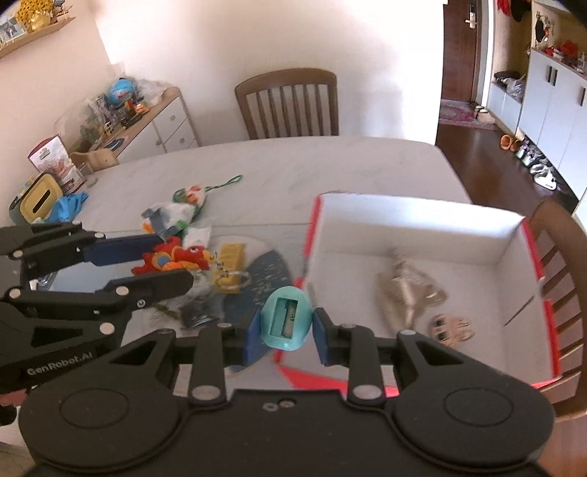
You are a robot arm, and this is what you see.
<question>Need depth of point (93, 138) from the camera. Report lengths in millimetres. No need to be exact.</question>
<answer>869 mm</answer>
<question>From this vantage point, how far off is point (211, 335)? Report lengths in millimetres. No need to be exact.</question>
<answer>88 mm</answer>
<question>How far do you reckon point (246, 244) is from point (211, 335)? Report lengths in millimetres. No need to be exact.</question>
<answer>362 mm</answer>
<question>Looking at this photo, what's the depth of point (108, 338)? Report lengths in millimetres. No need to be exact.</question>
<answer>96 mm</answer>
